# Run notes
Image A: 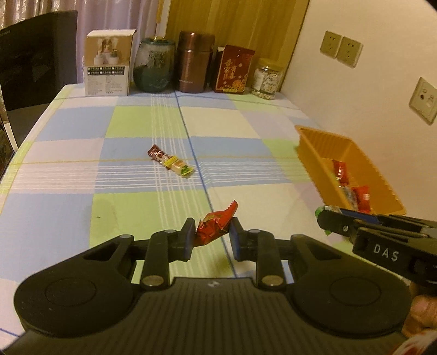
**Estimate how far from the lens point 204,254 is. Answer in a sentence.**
I'd estimate 25 centimeters.

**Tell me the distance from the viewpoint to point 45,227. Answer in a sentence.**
I'd say 21 centimeters.

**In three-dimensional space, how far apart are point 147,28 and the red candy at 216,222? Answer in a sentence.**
My estimate is 147 centimeters.

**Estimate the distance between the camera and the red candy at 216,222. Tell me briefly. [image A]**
About 15 centimeters.

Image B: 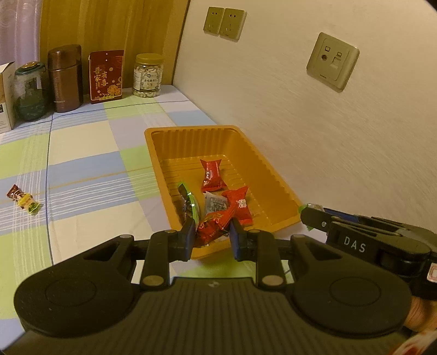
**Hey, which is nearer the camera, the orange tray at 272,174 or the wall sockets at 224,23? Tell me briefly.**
the orange tray

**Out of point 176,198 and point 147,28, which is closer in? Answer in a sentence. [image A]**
Pretty sure it's point 176,198.

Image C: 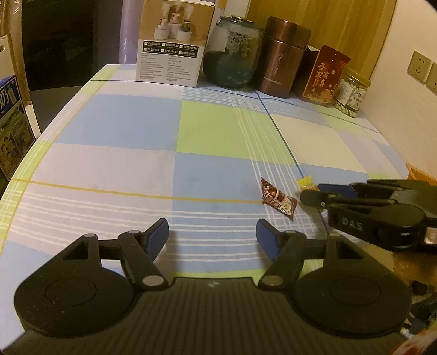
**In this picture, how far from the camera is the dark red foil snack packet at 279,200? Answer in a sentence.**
That's 22 centimeters.

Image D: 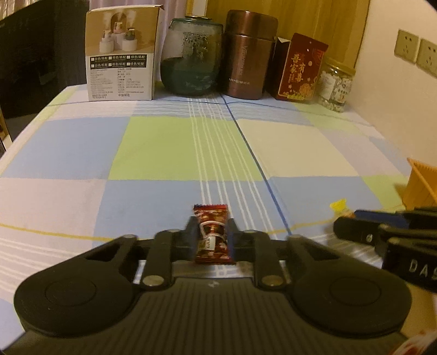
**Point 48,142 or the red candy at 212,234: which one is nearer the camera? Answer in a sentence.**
The red candy at 212,234 is closer to the camera.

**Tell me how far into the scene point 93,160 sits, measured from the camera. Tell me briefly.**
About 22 centimeters from the camera.

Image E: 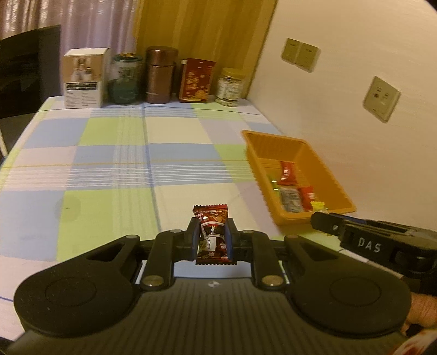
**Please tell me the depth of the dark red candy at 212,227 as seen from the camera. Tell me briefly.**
Somewhere near 15 centimeters.

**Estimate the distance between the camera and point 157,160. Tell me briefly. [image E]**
Roughly 45 centimeters from the viewpoint.

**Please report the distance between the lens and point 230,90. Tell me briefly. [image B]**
Depth: 52 centimeters.

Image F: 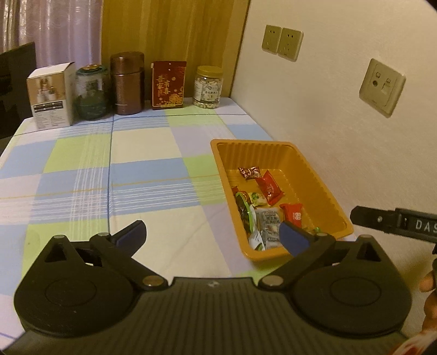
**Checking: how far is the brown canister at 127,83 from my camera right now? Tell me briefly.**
Estimated at 55 centimeters.

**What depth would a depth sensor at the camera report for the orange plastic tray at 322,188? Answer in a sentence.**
Its depth is about 37 centimeters.

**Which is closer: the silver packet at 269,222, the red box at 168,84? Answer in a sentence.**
The silver packet is in front.

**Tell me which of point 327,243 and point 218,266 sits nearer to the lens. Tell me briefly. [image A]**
Point 218,266, by the look of it.

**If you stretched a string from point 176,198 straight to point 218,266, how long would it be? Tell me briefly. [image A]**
12 centimeters

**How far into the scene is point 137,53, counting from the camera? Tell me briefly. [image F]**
53 centimeters or so.

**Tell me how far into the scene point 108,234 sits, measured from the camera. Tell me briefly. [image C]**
Roughly 16 centimeters from the viewpoint.

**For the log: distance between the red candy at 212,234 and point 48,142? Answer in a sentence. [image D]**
They're about 27 centimeters apart.

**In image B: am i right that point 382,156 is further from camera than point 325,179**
No

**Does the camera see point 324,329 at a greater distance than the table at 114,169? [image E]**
No

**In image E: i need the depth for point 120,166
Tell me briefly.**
Looks like 41 centimeters.

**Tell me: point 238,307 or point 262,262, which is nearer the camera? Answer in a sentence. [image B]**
Pretty sure it's point 238,307.

